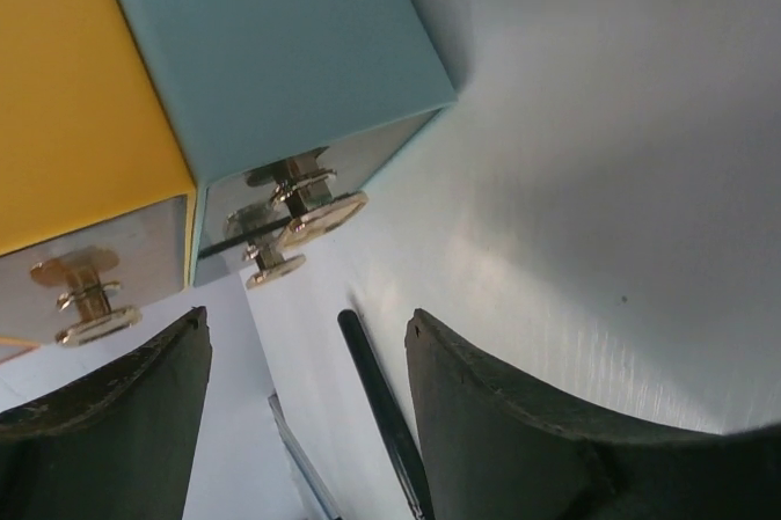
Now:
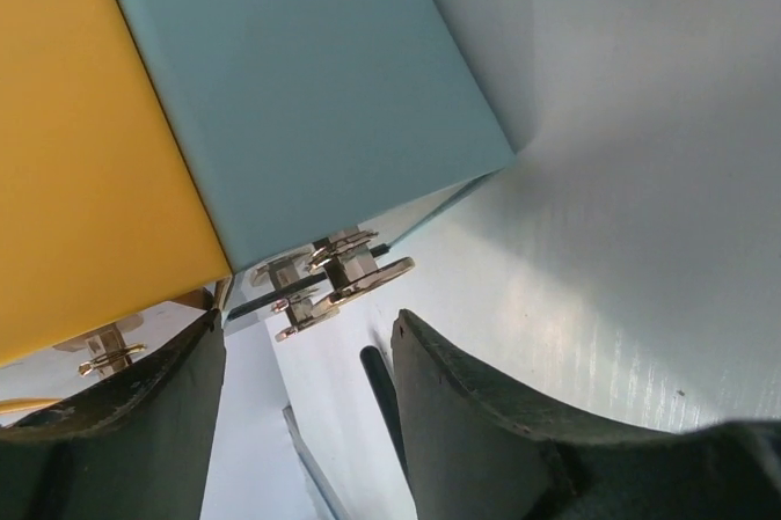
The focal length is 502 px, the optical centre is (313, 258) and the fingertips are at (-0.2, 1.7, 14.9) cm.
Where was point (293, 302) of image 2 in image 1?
[263, 250]
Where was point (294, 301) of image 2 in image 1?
[264, 249]
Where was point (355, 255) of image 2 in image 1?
[315, 191]
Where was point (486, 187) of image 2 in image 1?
[431, 128]
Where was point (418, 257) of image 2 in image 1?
[371, 195]
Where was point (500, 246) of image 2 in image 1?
[445, 192]
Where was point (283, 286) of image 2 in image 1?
[251, 230]
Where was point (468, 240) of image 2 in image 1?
[418, 186]
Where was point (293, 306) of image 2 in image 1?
[263, 253]
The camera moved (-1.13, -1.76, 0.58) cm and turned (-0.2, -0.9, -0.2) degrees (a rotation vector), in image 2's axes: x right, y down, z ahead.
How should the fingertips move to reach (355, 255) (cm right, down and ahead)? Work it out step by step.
Match in image 1: (315, 191)
Lens distortion: small
Corrected for the turn = (315, 191) rotated by (0.2, 0.9, 0.2) degrees = (323, 189)
Parallax in y = 189 - 255 = -66 px
Pixels from centre = 189 - 258 = -69 px
Depth = (focal length · move down - pixels from centre · move ahead) / parallax = (502 · (-1.76) - (-69) · 0.58) / (-66) = (-883.52 - (-40.02)) / (-66) = -843.5 / (-66) = 12.8 cm
Right of the camera = (x - centre x) · depth / focal length = (355 - 313) · 12.8 / 502 = 1.1 cm
Down from the camera = (y - centre y) · depth / focal length = (255 - 258) · 12.8 / 502 = -0.1 cm
From the fingertips = (right, down, depth) - fingertips = (1.1, -0.1, 12.8) - (-0.2, 1.7, 14.9) = (1.3, -1.8, -2.1) cm
Between the fingers? no
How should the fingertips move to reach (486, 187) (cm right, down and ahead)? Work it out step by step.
Match in image 1: (431, 128)
Lens distortion: small
Corrected for the turn = (431, 128) rotated by (0.2, 0.9, 0.2) degrees = (440, 126)
Parallax in y = 126 - 187 = -61 px
Pixels from centre = 126 - 258 = -132 px
Depth = (focal length · move down - pixels from centre · move ahead) / parallax = (502 · (-1.76) - (-132) · 0.58) / (-61) = (-883.52 - (-76.56)) / (-61) = -806.96 / (-61) = 13.2 cm
Right of the camera = (x - centre x) · depth / focal length = (486 - 313) · 13.2 / 502 = 4.5 cm
Down from the camera = (y - centre y) · depth / focal length = (187 - 258) · 13.2 / 502 = -1.9 cm
From the fingertips = (right, down, depth) - fingertips = (4.5, -1.9, 13.2) - (-0.2, 1.7, 14.9) = (4.7, -3.6, -1.7) cm
Between the fingers? no
